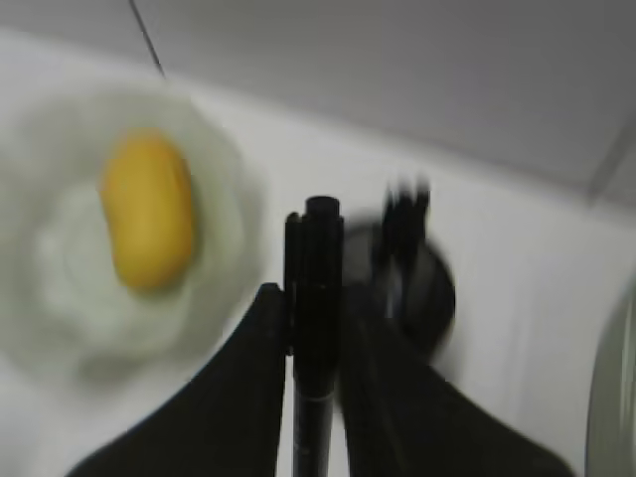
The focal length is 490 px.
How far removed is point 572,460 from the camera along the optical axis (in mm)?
312

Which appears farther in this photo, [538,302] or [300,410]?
[538,302]

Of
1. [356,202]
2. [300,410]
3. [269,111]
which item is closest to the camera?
[300,410]

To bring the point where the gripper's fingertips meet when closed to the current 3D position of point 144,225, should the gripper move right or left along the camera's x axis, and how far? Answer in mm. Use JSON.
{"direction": "left", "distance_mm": 127}

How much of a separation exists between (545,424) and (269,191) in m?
0.270

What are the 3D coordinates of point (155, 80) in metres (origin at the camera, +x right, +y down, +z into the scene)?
(-0.160, -0.135, 0.476)

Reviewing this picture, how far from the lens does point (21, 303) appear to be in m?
0.365

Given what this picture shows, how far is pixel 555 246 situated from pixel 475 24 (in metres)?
0.197

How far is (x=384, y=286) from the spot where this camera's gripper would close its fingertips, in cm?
17.3

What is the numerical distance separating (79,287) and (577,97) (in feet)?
1.247

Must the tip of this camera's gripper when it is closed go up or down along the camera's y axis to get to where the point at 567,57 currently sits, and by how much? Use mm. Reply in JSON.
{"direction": "up", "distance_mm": 123}

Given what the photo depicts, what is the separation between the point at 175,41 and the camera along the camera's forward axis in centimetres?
41.4

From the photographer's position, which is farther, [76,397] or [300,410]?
[76,397]

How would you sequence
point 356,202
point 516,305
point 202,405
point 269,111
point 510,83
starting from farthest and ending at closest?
point 269,111, point 356,202, point 516,305, point 510,83, point 202,405

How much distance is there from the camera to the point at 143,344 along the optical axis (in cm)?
35.1

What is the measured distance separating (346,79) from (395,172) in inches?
3.79

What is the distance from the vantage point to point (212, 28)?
1.243ft

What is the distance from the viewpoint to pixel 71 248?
15.56 inches

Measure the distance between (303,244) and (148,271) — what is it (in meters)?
0.280

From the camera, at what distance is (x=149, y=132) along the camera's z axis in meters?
0.460

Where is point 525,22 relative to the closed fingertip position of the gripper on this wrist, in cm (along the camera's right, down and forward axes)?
(11.9, -13.9, 16.1)

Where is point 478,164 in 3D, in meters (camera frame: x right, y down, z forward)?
(0.137, -0.048, 0.422)

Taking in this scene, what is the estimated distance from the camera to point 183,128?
1.510 ft

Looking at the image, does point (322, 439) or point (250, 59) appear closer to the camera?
point (322, 439)

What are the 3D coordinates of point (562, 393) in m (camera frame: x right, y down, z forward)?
(0.165, 0.118, 0.334)

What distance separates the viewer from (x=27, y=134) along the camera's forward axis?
447 millimetres

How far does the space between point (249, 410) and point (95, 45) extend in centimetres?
51.4
